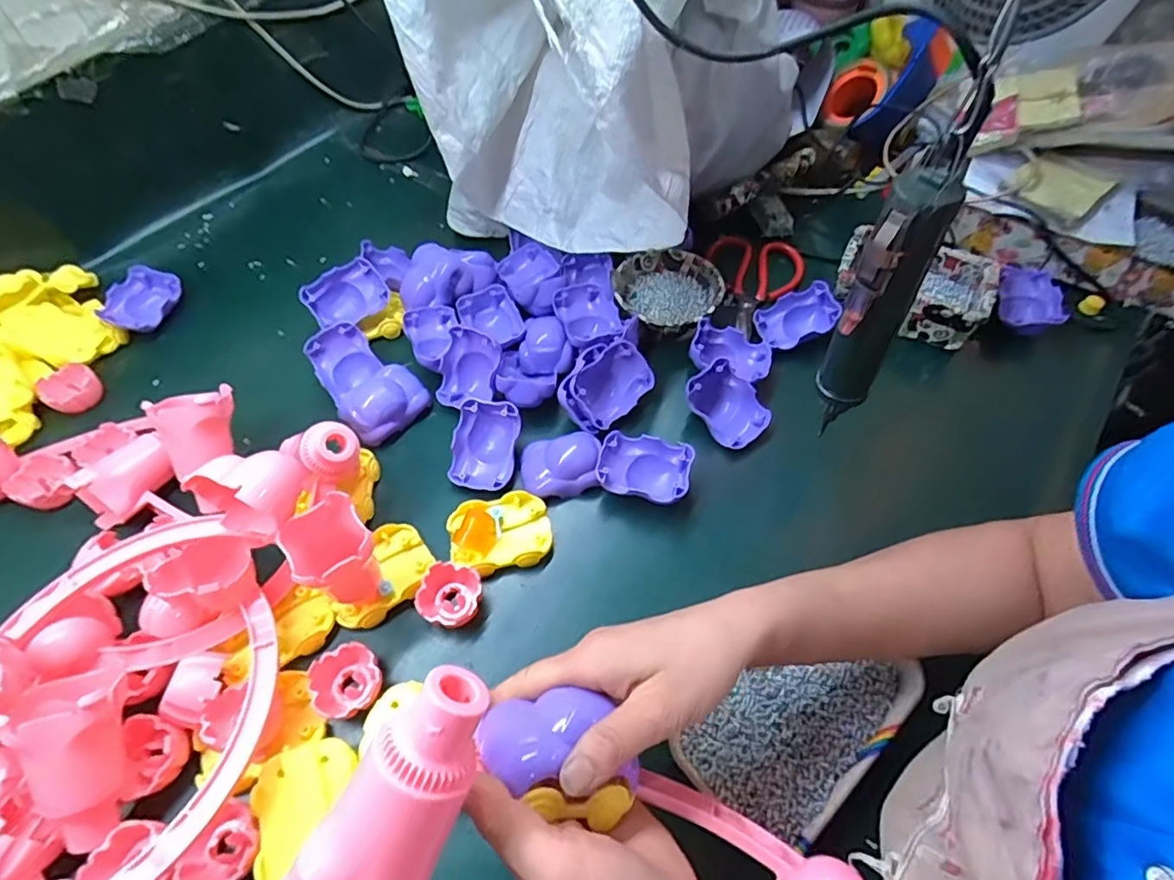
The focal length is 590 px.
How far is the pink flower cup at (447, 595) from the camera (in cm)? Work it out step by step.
Opposite edges: (414, 595), (482, 595)
Physical size ≈ 5.4 cm
Size in the image = 482 - 414 = 68 px
Depth = focal length · physical size / size in the image = 590 · 5.4 / 68 = 46.9 cm
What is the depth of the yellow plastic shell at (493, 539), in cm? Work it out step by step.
Opposite edges: (450, 546), (551, 523)
Physical size ≈ 8.8 cm
Size in the image = √((551 - 450)² + (546 - 523)²) = 104 px
Depth = focal length · physical size / size in the image = 590 · 8.8 / 104 = 49.9 cm
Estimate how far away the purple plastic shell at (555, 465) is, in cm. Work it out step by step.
Opposite edges: (519, 463), (598, 463)
Physical size ≈ 7.1 cm
Size in the image = 598 - 519 = 79 px
Depth = focal length · physical size / size in the image = 590 · 7.1 / 79 = 53.0 cm
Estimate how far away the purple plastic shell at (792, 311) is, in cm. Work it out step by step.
Opposite edges: (758, 335), (836, 300)
Physical size ≈ 9.0 cm
Size in the image = √((836 - 758)² + (335 - 300)²) = 85 px
Depth = focal length · physical size / size in the image = 590 · 9.0 / 85 = 62.5 cm
